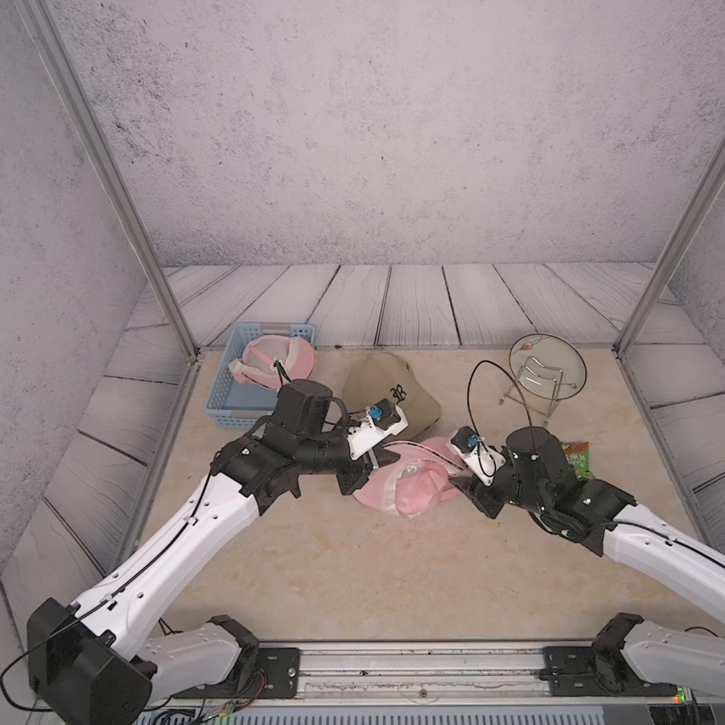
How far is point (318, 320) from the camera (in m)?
1.20
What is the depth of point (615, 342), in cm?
126.2
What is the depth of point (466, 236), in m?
1.02
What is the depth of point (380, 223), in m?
1.00
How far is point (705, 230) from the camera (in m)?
0.96
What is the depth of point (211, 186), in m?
0.94
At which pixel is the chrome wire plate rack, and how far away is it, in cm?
(538, 388), 109.2 cm
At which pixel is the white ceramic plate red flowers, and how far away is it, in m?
(547, 367), 1.013 m
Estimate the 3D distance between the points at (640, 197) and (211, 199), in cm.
90.1
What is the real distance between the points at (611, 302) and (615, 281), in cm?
7.1
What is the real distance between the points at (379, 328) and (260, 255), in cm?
35.5
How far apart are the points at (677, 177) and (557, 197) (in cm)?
23.3
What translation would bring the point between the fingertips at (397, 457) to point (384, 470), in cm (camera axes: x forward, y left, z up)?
-1.1, 2.1, -1.9
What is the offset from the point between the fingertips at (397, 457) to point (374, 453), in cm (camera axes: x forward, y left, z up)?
-7.0, 3.5, 1.8
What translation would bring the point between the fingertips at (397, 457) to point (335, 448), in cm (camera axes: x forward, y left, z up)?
-8.9, 8.9, 2.7
